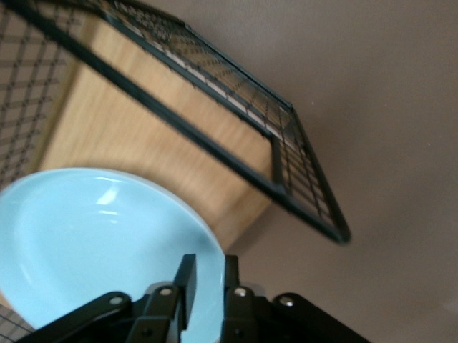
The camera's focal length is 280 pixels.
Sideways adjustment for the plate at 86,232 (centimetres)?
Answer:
8.7 centimetres to the left
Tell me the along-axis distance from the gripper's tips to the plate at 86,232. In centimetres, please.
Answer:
2.7 centimetres
